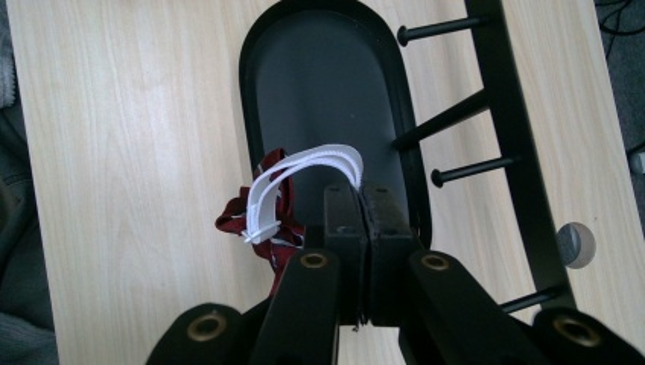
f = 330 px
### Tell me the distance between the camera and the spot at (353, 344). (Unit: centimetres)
That's 32.2 cm.

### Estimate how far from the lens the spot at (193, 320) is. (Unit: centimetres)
Maybe 5.5 cm.

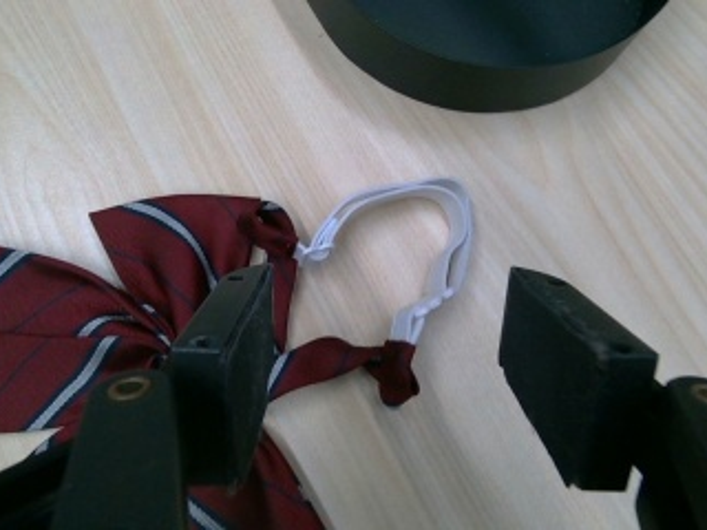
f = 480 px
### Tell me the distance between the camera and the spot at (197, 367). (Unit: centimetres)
That's 6.8 cm.

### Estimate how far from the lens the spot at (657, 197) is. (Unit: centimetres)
Maybe 19.4 cm.

